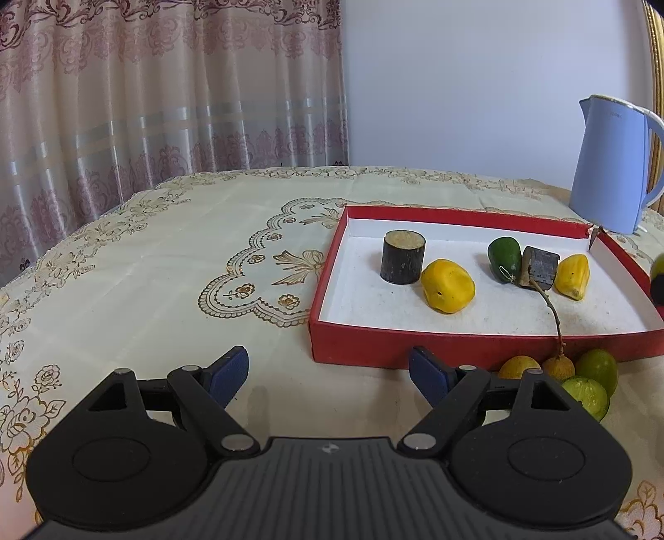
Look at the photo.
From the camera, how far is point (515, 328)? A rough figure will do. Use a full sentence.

In camera coordinates, point (515, 328) has a depth of 20 cm.

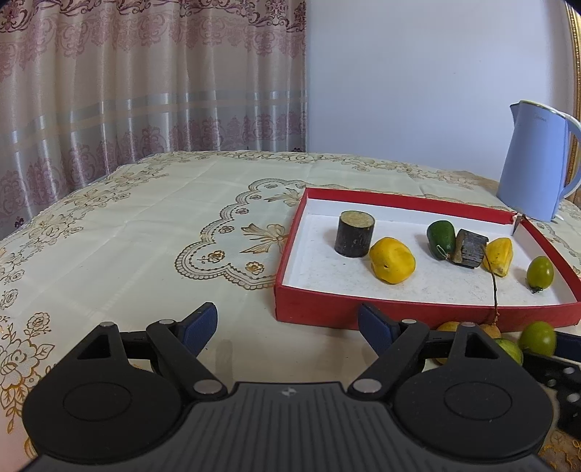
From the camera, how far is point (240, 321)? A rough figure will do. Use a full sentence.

In camera coordinates, point (240, 321) has a depth of 19 cm.

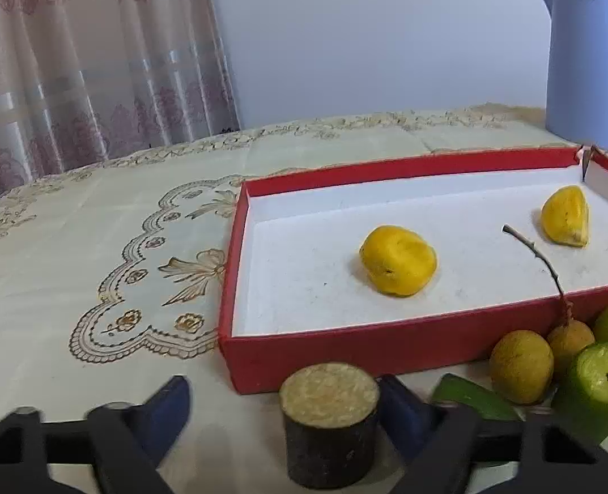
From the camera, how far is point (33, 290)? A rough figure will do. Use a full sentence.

In camera coordinates, point (33, 290) has a depth of 30 cm.

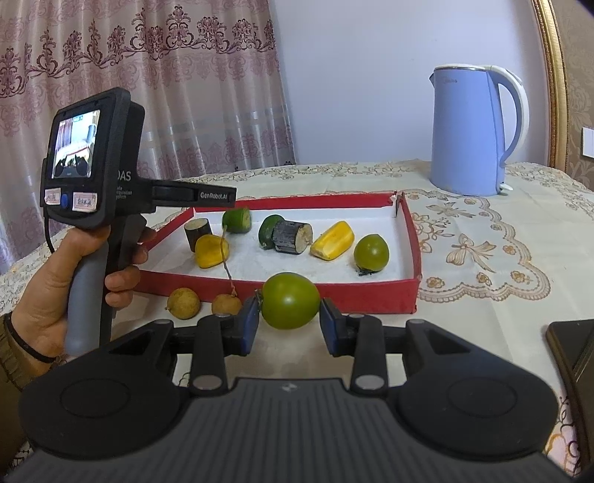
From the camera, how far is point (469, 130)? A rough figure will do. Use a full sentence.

In camera coordinates, point (469, 130) has a depth of 37 cm.

